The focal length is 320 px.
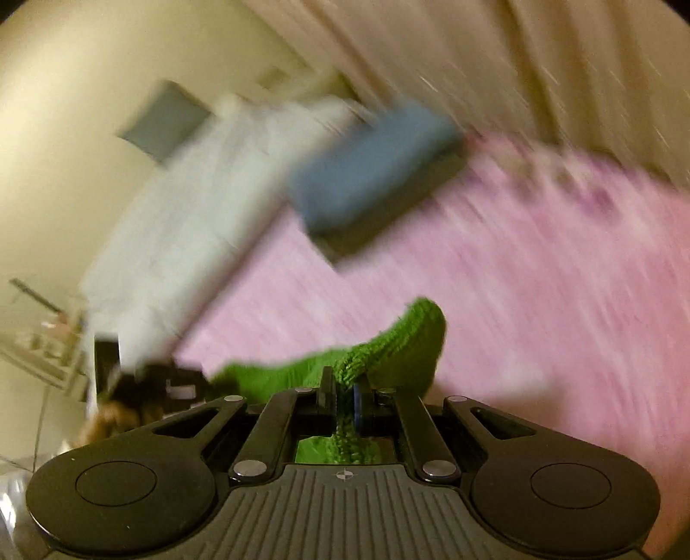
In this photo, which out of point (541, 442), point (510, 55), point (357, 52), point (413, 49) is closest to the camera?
point (541, 442)

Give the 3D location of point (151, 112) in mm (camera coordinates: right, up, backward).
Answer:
(-1069, 1066, -1323)

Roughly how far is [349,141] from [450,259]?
1.126 ft

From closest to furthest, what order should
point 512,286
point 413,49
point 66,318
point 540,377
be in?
1. point 540,377
2. point 512,286
3. point 413,49
4. point 66,318

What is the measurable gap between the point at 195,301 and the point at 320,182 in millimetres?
502

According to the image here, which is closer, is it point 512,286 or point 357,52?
point 512,286

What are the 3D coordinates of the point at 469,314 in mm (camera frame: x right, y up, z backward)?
(155, -13, -375)

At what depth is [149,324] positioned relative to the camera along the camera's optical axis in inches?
32.54

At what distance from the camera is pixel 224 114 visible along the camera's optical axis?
136.7cm

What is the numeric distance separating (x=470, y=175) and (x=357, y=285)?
26.6cm

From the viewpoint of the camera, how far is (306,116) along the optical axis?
82.4cm

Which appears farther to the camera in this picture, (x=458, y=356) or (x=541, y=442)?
(x=458, y=356)

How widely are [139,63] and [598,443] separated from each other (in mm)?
2239

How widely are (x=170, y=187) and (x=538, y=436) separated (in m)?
1.559

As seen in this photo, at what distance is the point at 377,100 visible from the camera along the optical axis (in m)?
1.545

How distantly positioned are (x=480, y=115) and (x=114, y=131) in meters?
1.921

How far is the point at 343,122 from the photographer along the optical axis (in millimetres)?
773

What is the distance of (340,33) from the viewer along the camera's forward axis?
1.165m

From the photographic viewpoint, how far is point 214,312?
81.4 cm

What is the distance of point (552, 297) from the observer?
1.009 ft

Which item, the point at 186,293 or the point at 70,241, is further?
the point at 70,241

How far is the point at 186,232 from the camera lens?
1.030m

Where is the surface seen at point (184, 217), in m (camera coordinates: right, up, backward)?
(-0.628, 0.342, -1.140)
